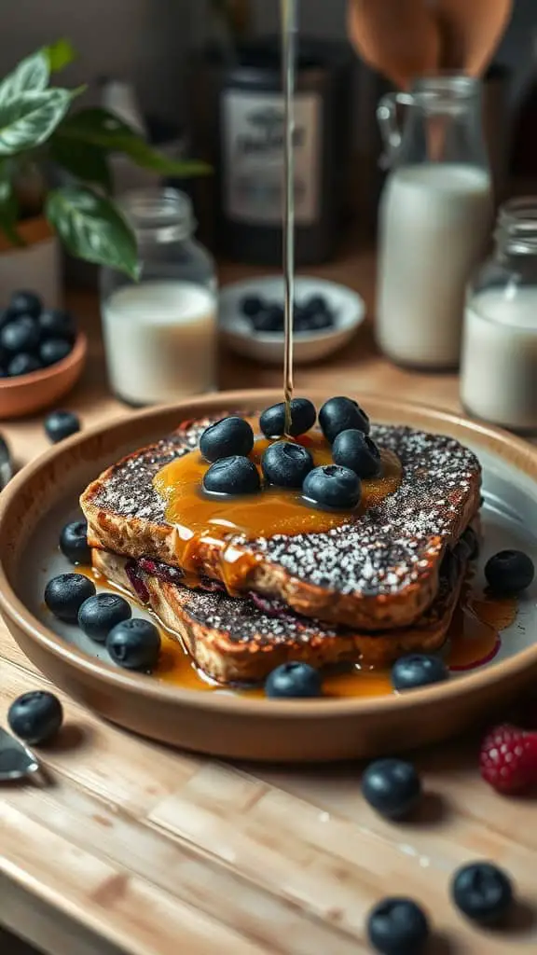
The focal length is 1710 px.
Seen from the camera, the green leaf at (124, 143) lies at a depth of 0.784m.
Physically, the glass jar with lid at (161, 305) is about 0.097m in length.
From where the picture was taken, the glass jar with lid at (161, 305) is about 0.777m away.
The french toast slice at (312, 563) sits 0.598m from the camera.
The real-world distance between the green leaf at (124, 143) and the glass jar with lid at (161, 305) is approximately 0.077m.
